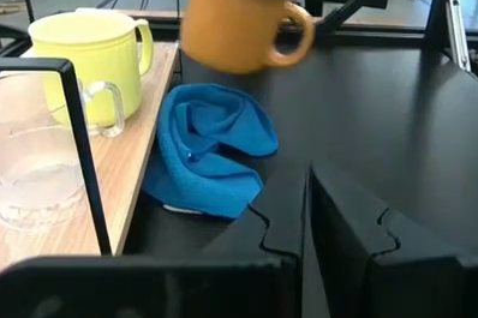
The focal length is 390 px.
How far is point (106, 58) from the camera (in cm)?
31.6
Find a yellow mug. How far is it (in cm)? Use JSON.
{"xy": [88, 36], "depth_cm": 31.6}
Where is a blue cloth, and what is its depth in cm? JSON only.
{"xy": [213, 117], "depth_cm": 44.9}
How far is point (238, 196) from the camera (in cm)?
33.8
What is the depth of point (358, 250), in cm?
6.5
